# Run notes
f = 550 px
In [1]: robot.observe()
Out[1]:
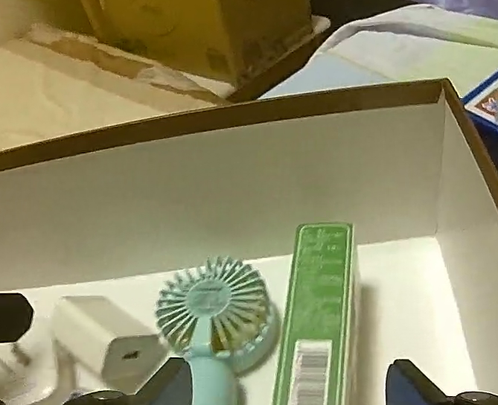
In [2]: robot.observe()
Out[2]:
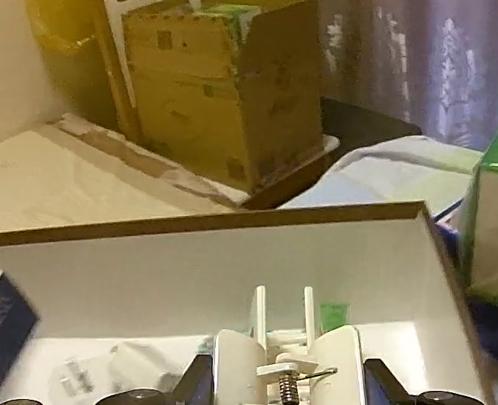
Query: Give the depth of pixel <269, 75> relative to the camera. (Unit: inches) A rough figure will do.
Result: I'd say 46 inches.
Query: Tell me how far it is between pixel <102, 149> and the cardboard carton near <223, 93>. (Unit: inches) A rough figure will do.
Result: It's about 18 inches.
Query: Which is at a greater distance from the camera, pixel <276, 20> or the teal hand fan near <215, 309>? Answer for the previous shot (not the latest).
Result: That would be pixel <276, 20>.
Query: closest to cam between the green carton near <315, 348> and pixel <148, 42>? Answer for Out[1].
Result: The green carton near <315, 348> is nearer.
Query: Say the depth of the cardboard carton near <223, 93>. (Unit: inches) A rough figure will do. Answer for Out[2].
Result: Around 45 inches.
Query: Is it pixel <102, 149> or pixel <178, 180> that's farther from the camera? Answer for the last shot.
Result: The more distant is pixel <102, 149>.
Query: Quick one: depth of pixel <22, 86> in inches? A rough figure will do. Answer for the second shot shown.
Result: I'd say 62 inches.
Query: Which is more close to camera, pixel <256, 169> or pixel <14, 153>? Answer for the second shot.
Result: Pixel <256, 169> is nearer the lens.
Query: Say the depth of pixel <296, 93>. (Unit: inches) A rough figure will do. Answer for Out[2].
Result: Maybe 49 inches.
